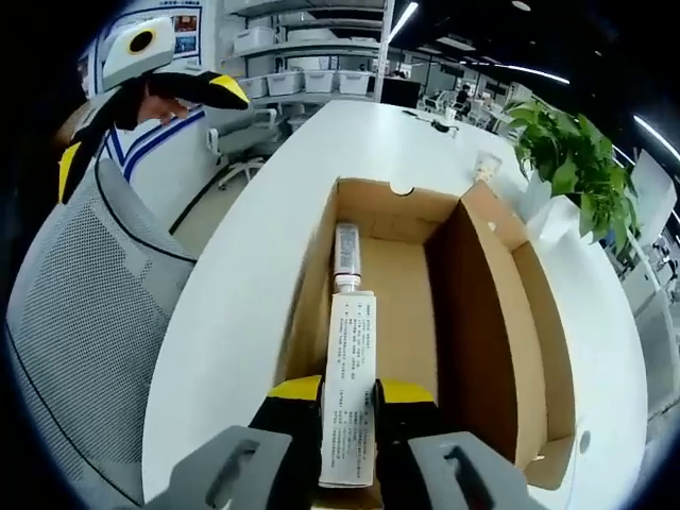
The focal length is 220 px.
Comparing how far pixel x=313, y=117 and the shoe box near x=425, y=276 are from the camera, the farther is pixel x=313, y=117.
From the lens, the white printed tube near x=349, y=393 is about 10 cm away.
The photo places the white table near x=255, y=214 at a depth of 33 cm.
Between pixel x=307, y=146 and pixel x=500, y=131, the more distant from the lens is pixel x=500, y=131.
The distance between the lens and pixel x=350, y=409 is 10 cm.
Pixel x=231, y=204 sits 156 cm from the camera.
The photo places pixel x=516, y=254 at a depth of 29 cm.
